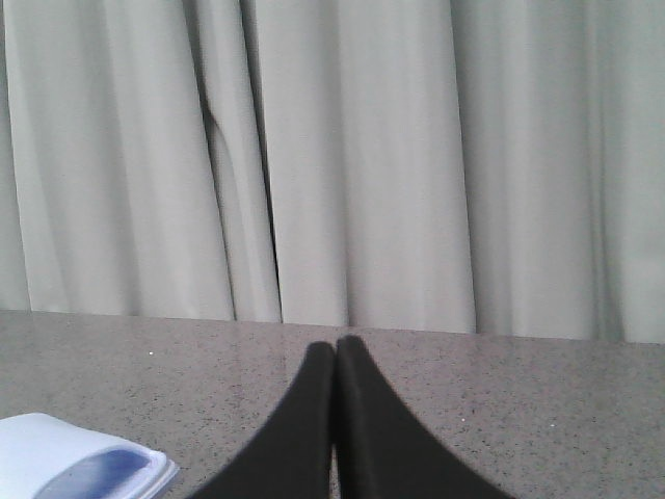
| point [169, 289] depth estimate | 30.6 inches |
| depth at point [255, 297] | 28.6 inches |
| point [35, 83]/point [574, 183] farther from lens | Point [35, 83] |
